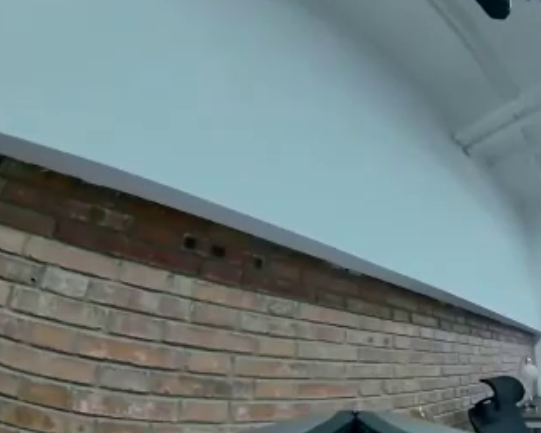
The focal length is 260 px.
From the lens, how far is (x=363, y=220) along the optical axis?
0.877 metres

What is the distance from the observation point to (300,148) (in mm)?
890

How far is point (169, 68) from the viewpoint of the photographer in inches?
31.39

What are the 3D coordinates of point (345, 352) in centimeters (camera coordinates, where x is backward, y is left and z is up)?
(-76.1, -23.0, -44.9)

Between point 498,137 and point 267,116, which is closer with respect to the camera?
point 267,116

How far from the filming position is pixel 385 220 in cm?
93.8

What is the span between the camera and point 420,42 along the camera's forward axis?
166.0 centimetres

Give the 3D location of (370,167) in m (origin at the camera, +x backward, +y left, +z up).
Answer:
(-1.038, -0.394, 0.217)

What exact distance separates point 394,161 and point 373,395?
3.384 feet

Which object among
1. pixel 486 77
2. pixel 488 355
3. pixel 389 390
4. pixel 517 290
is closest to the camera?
pixel 389 390

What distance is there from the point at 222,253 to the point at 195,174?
226mm

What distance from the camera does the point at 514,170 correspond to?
7.128 ft

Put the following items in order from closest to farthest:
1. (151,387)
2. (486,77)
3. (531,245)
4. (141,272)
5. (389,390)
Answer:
(151,387) < (141,272) < (389,390) < (486,77) < (531,245)

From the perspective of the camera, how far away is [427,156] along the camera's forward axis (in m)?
1.383

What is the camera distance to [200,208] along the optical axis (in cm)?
69.7

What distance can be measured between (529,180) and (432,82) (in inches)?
72.95

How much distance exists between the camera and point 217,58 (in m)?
0.908

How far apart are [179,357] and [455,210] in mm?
1546

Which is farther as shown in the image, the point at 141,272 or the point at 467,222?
the point at 467,222

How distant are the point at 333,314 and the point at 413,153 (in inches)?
40.16

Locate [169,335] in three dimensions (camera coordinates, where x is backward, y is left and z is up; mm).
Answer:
(-610, 259, -270)

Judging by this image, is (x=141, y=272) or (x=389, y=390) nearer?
(x=141, y=272)

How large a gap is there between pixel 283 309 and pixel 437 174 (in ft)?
4.134
